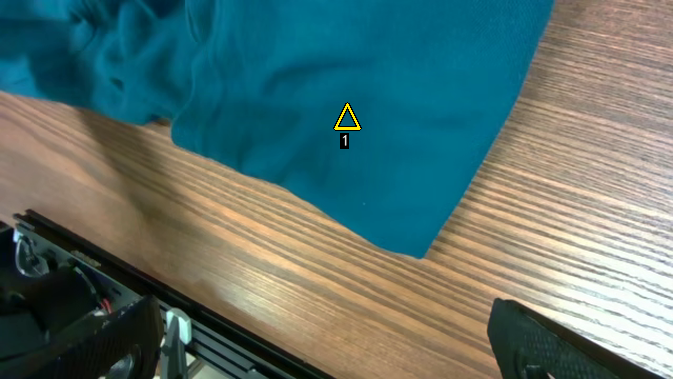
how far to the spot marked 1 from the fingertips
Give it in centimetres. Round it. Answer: About 14 cm
